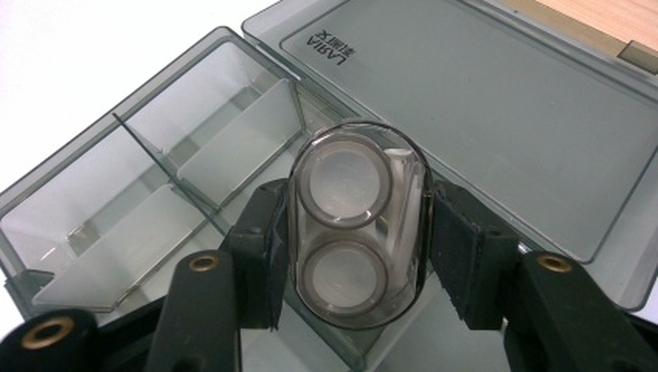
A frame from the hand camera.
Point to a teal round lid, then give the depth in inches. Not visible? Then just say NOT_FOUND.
NOT_FOUND
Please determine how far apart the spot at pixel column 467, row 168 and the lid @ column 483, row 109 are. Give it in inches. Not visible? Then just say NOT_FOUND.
Just about 1.4 in.
